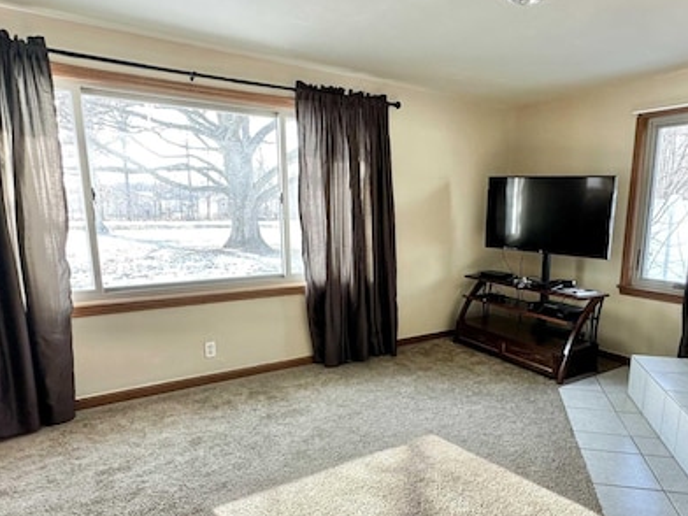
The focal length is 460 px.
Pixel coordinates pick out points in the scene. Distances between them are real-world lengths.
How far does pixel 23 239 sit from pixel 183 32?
1.47 meters

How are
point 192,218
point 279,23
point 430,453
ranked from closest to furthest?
point 430,453
point 279,23
point 192,218

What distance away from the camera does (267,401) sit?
308 cm

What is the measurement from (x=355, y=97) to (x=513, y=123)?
6.06ft

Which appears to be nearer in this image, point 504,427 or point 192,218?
point 504,427

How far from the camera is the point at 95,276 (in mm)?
3083

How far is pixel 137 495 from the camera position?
2128 mm

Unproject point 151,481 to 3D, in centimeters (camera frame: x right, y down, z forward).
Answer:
(-88, 105, 223)

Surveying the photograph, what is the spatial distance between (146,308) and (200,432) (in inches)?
37.0

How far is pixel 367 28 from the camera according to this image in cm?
274

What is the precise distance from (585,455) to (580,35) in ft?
7.76

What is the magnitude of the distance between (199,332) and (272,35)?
78.4 inches

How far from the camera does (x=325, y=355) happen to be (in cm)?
366

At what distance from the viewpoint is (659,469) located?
201 centimetres

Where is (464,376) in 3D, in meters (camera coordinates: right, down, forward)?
(0.93, 0.91, 3.36)

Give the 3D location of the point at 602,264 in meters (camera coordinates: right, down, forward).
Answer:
(2.24, 0.05, 3.67)

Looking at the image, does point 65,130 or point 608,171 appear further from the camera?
point 608,171

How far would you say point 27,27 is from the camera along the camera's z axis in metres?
2.80

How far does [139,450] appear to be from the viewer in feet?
8.31

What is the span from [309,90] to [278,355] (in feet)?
6.52

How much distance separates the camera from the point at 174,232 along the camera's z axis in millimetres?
3280

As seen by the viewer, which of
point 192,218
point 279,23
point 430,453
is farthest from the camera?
point 192,218

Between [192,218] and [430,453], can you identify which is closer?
[430,453]
